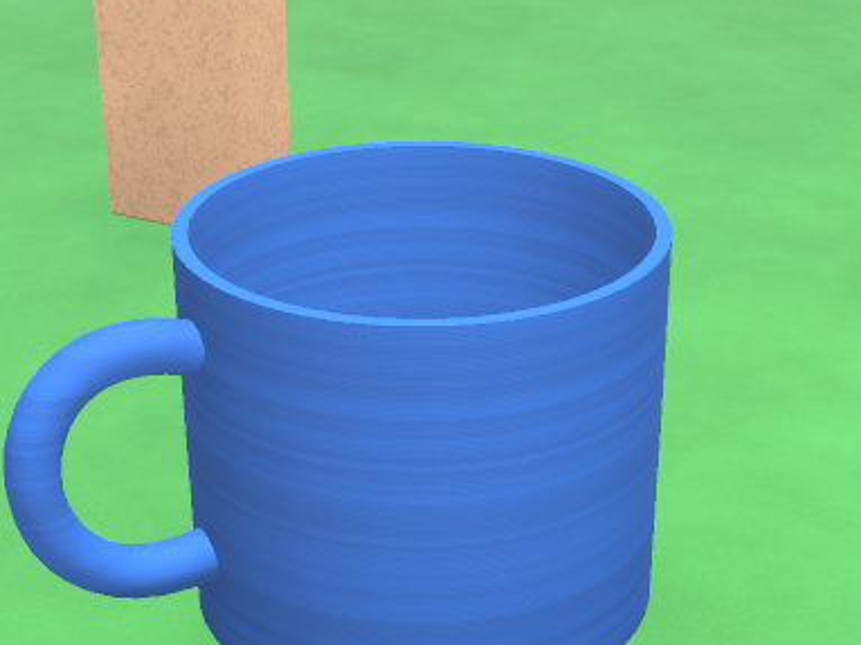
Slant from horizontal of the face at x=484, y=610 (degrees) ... 89
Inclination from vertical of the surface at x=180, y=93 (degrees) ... 0
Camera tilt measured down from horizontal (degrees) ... 24
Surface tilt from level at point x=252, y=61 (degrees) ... 90
